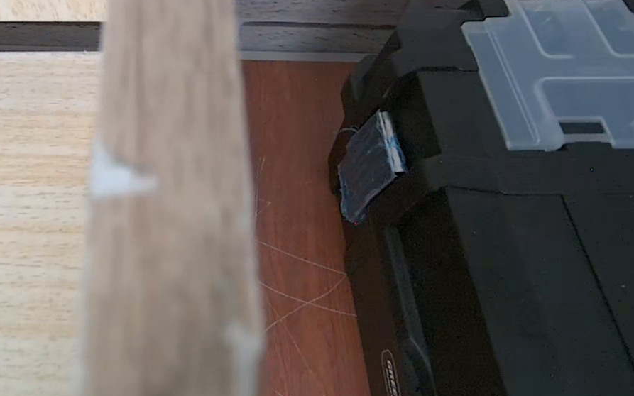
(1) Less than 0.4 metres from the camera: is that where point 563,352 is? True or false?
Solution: True.
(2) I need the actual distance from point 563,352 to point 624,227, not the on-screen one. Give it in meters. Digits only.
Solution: 0.069
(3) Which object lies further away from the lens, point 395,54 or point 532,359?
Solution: point 395,54
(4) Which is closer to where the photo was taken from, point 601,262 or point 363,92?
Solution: point 601,262
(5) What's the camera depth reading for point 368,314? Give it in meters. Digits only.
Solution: 0.368
